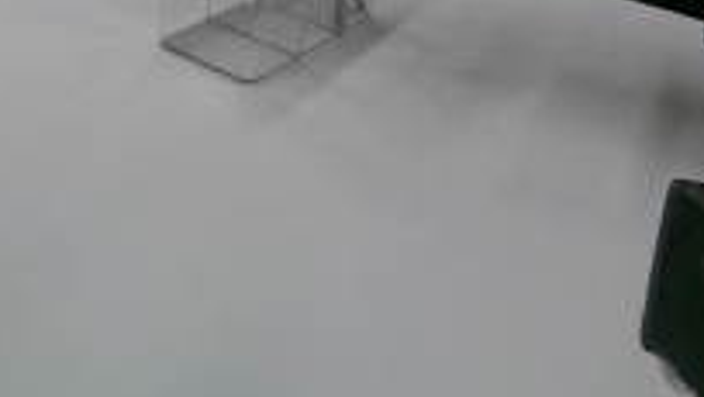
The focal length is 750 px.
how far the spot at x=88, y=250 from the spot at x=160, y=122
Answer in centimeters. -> Somewhere around 8.6 centimeters.
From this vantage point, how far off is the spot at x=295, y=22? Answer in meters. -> About 0.357 meters.
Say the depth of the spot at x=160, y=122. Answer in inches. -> I'd say 12.1 inches.
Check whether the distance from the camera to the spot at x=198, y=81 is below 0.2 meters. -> no
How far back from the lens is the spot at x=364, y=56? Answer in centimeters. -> Roughly 39.6 centimeters from the viewpoint.
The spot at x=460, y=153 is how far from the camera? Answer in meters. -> Close to 0.337 meters.
